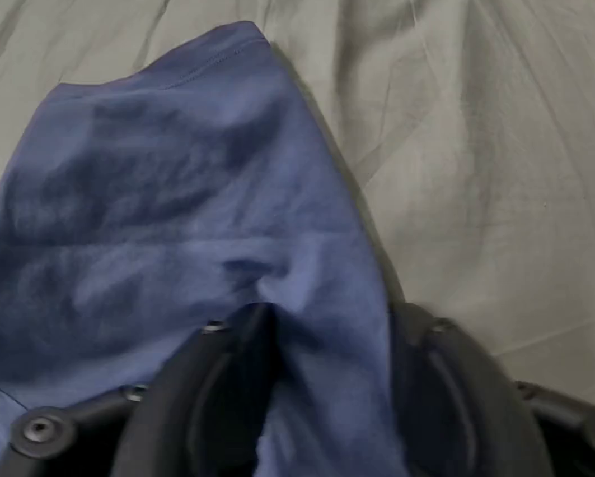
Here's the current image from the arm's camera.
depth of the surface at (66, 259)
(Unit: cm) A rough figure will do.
around 12cm

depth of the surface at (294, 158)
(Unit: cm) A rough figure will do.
around 12cm

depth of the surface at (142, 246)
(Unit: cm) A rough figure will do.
around 13cm

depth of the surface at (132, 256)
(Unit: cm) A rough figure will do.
around 13cm

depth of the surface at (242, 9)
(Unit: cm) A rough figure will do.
around 14cm

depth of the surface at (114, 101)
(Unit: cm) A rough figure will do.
around 13cm

